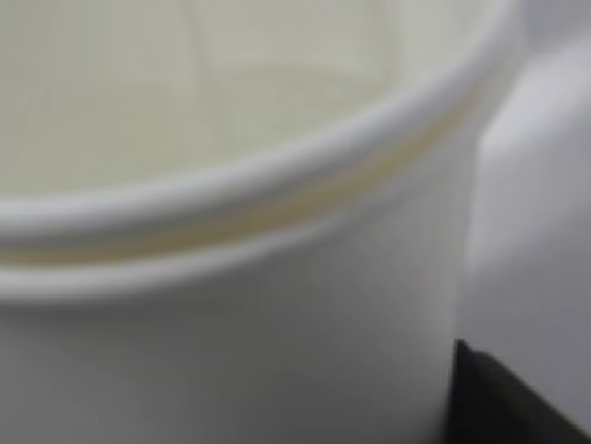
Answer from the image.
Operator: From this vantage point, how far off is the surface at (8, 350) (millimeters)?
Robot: The surface at (8, 350) sits 68 millimetres from the camera.
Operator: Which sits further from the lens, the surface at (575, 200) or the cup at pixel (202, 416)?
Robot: Ranking the cup at pixel (202, 416) and the surface at (575, 200) by depth, the farther comes out as the surface at (575, 200).
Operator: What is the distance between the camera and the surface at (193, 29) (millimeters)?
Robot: The estimated depth of the surface at (193, 29) from the camera is 117 millimetres.
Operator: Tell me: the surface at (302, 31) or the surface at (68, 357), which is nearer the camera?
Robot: When the surface at (302, 31) and the surface at (68, 357) are compared by distance to the camera, the closer is the surface at (68, 357).
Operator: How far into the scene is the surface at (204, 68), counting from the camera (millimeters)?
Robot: The camera is separated from the surface at (204, 68) by 119 millimetres.
